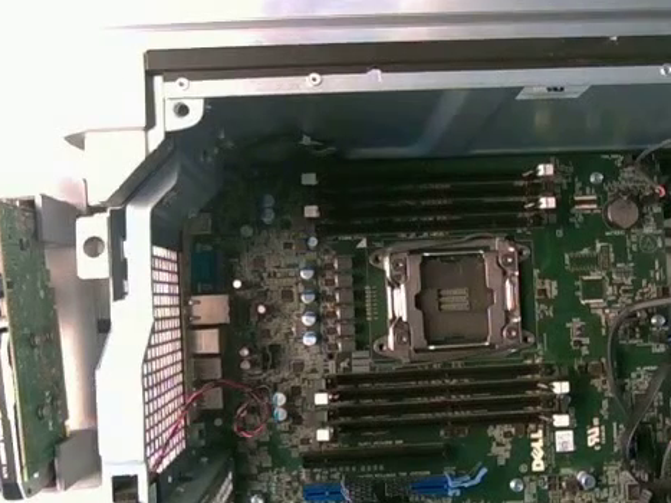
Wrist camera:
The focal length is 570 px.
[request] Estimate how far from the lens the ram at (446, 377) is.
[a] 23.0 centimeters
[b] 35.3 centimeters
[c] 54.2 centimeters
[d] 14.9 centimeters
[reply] [b] 35.3 centimeters
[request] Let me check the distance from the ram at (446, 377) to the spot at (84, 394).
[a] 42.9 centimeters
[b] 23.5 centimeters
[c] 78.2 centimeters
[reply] [b] 23.5 centimeters
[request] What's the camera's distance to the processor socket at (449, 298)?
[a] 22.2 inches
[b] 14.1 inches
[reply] [b] 14.1 inches
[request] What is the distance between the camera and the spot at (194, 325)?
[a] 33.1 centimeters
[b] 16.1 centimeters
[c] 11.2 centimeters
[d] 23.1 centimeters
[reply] [a] 33.1 centimeters
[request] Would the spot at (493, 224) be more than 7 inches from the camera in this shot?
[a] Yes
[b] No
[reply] [a] Yes
